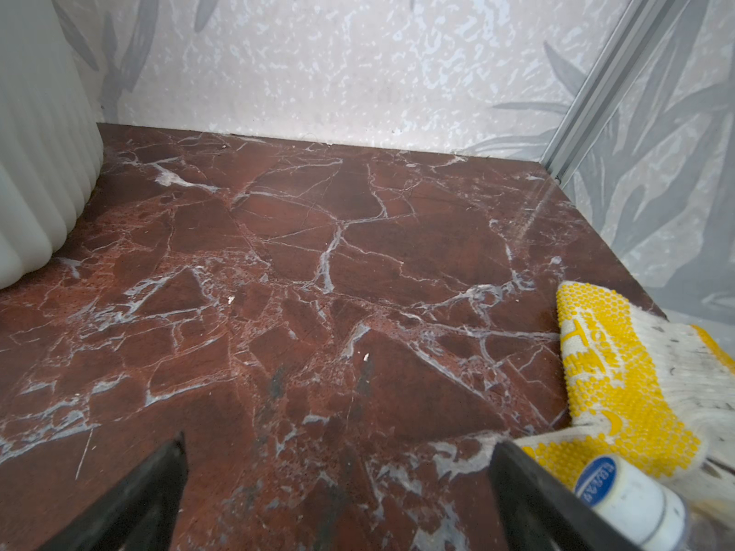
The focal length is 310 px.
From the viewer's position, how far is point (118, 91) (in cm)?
35.5

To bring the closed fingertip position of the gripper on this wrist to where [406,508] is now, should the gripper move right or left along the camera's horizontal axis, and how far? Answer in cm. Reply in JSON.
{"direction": "right", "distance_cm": 3.0}

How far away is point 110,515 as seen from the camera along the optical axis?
0.059m

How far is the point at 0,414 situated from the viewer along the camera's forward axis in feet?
0.459

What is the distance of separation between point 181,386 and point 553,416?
220 mm

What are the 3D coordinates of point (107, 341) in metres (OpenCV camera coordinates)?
(-0.161, 0.038, 0.175)

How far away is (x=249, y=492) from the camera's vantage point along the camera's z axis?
0.468 ft

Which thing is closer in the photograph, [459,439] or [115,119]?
[459,439]

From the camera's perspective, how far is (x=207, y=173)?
304 mm

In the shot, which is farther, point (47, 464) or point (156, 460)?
point (47, 464)

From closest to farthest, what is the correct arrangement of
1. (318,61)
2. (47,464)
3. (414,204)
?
(47,464) < (414,204) < (318,61)

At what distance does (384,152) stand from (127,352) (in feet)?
1.072

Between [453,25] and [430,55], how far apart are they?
0.108 ft

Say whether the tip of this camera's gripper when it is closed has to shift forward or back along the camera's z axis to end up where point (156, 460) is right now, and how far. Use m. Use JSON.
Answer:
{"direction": "back", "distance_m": 0.018}

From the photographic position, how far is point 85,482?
0.430ft

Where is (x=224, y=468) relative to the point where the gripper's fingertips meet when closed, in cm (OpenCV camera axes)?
(-5.9, 3.9, 5.3)

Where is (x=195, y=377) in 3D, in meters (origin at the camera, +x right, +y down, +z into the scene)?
(-0.101, 0.056, 0.172)

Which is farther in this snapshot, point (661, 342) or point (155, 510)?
point (661, 342)

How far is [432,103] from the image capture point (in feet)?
1.354

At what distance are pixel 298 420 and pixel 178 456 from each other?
90mm

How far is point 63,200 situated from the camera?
19.6 centimetres

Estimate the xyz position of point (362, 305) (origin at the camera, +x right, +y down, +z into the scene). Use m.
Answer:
(-0.005, 0.020, 0.229)

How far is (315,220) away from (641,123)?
37.2cm

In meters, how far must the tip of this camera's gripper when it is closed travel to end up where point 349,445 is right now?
0.080

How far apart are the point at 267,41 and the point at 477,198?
0.289 m

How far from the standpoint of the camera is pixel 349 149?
1.244ft

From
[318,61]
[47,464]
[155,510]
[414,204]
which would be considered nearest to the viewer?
[155,510]
